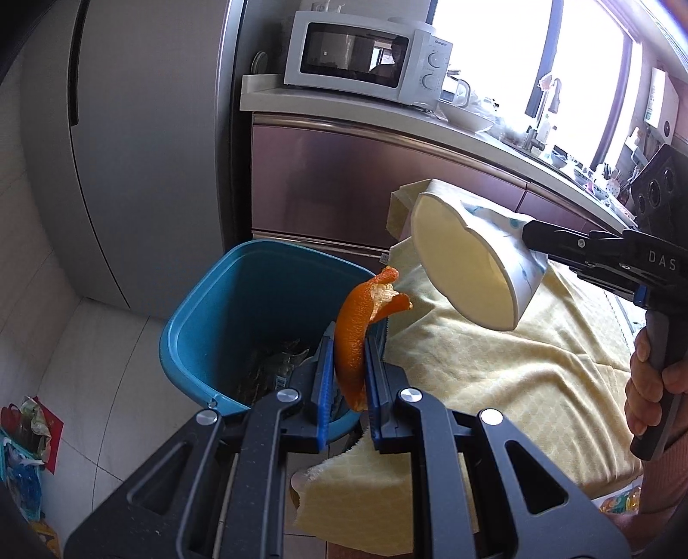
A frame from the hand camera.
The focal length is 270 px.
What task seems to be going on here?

Throwing away trash

What's the distance to the orange peel located at (359,331) from the camera position? A rough figure will do.

122 millimetres

Find the distance between the microwave located at (366,56) and the camera. A rough figure will do.

528 millimetres

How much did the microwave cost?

Can't tell from the photo

Which is closer to where the photo was taken from, the spot at (462,385) or the spot at (420,133)?

the spot at (462,385)

Which is farther away in this picture, the blue trash bin located at (207,301) or the counter located at (344,112)?

the counter

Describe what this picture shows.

In a kitchen, one black gripper holds a piece of orange peel near a blue bin while another holds a paper cup over a table with a yellow cloth, with a white microwave on the counter behind.

